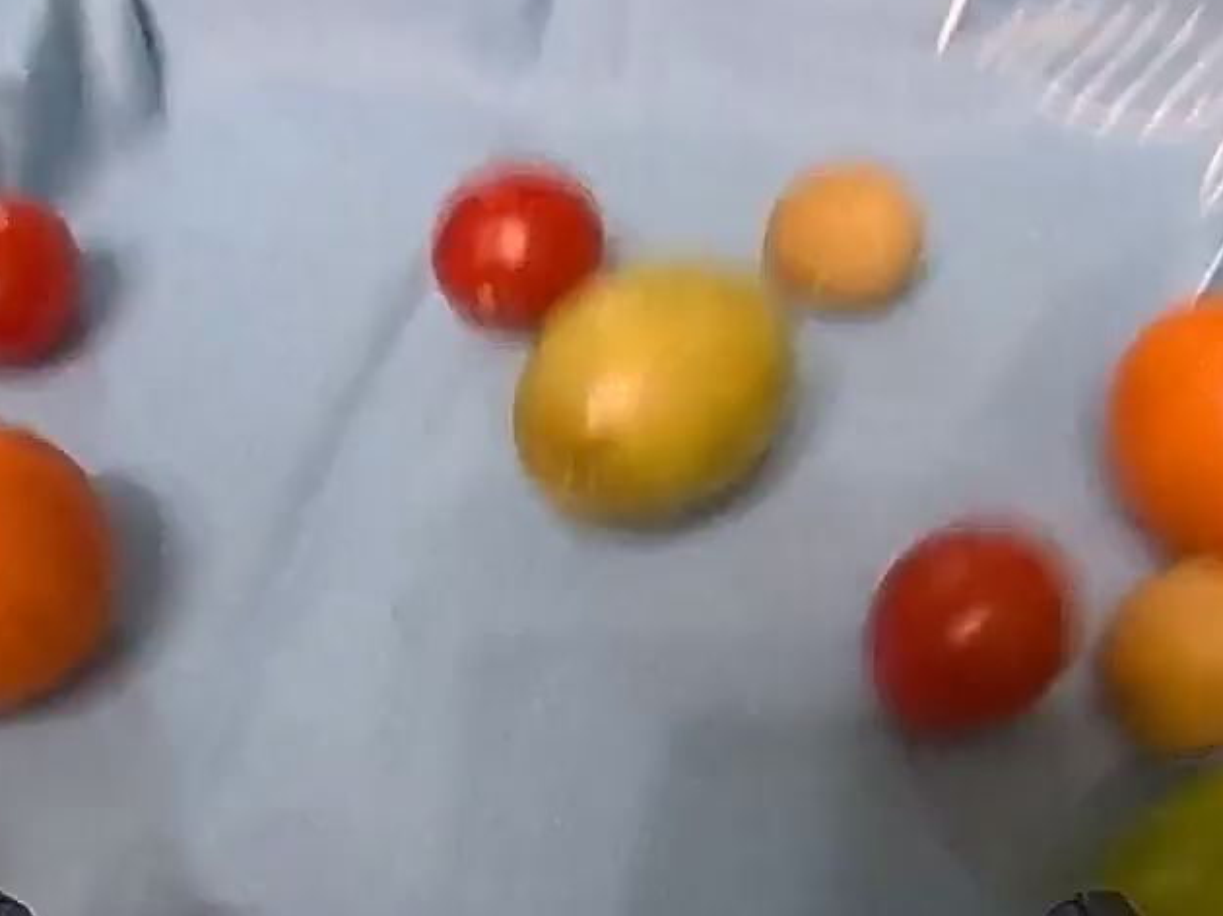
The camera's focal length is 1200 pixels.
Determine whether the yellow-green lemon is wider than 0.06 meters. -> no
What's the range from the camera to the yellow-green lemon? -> 0.158 meters
